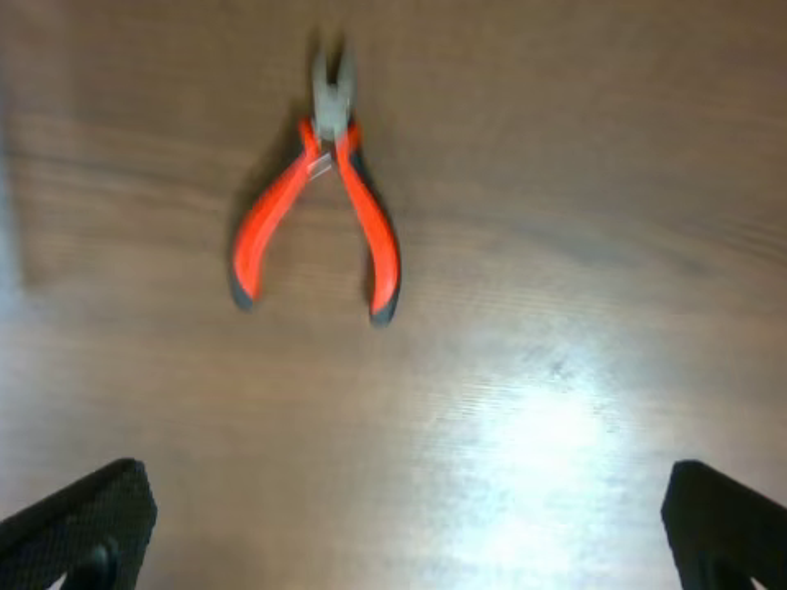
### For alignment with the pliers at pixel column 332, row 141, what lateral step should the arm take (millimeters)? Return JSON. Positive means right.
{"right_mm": -29}

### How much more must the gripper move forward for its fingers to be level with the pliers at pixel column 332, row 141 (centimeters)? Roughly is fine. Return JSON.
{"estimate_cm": 14}

